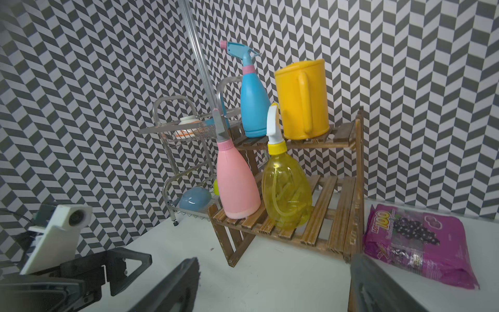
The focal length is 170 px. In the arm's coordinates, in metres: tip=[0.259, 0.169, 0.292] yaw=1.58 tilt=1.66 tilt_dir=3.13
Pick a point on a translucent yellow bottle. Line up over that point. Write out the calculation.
Translucent yellow bottle: pixel (286, 194)
Where the gripper would land: below the picture
Error right in the picture ≈ 0.020 m
Error up in the picture ≈ 0.187 m
Picture right, in the arm's axes = (cos(yaw), sin(yaw)) = (cos(1.58), sin(1.58)) = (-0.009, 1.000)
Picture up, in the arm's axes = (-sin(yaw), cos(yaw)) = (-1.000, -0.009)
Move = error right * picture right + error up * picture up = 0.020 * (-0.009, 1.000) + 0.187 * (-1.000, -0.009) = (-0.187, 0.018) m
Goal = tip + move = (0.259, 0.169) + (-0.187, 0.018) = (0.072, 0.187) m
Length of the move = sqrt((-0.187)^2 + 0.018^2) = 0.188 m
Lined up before the move (within 0.02 m)? 0.188 >= 0.02, so no
